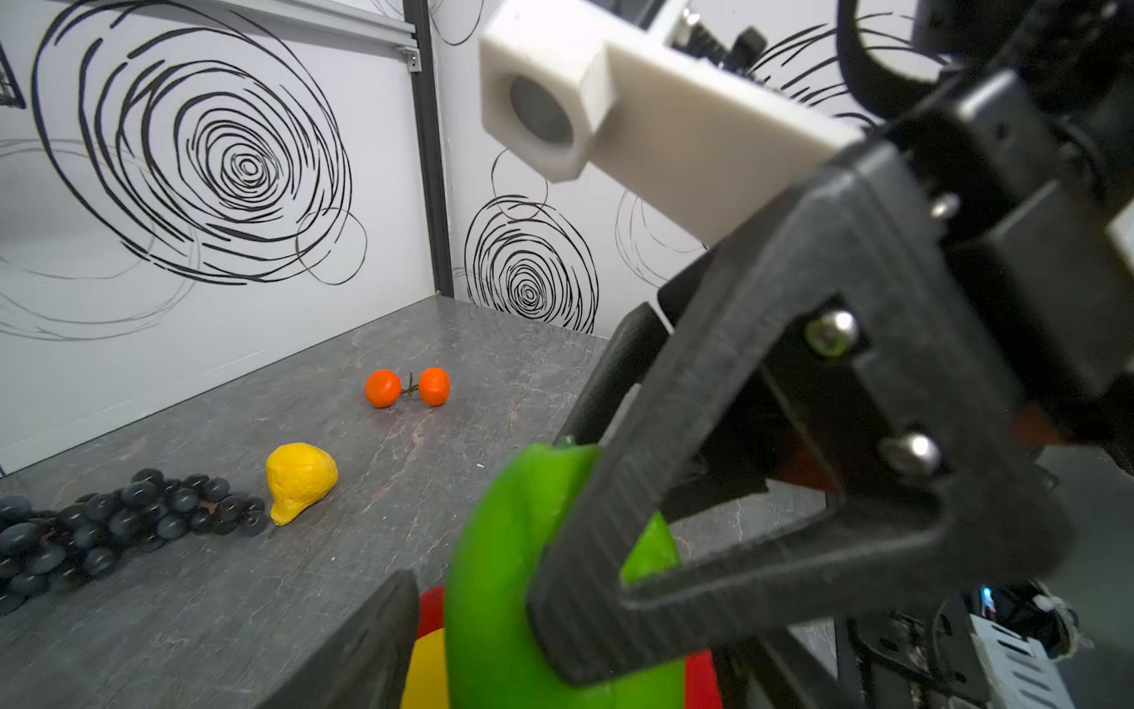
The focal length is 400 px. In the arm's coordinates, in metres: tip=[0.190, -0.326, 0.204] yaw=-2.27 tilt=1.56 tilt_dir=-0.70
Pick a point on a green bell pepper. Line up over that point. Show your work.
Green bell pepper: pixel (491, 584)
Spot straight below the gripper: (560, 590)
Offset right in the image ~ -0.013 m
Offset up in the image ~ -0.015 m
Image right, in the arm's axes = (cos(yaw), sin(yaw)) = (cos(-2.27), sin(-2.27)) = (-0.644, -0.765)
Image up, in the arm's axes = (-sin(yaw), cos(yaw)) = (0.765, -0.644)
Move = offset right * image right + offset up * image up = -0.013 * (-0.644, -0.765) + (-0.015) * (0.765, -0.644) = (-0.003, 0.020) m
New position = tip + move = (0.190, -0.326) + (-0.003, 0.020) = (0.187, -0.306) m
Length of the move = sqrt((-0.003)**2 + 0.020**2) = 0.02022 m
Lined up before moving (within 0.02 m)? 0.02022 >= 0.02, so no
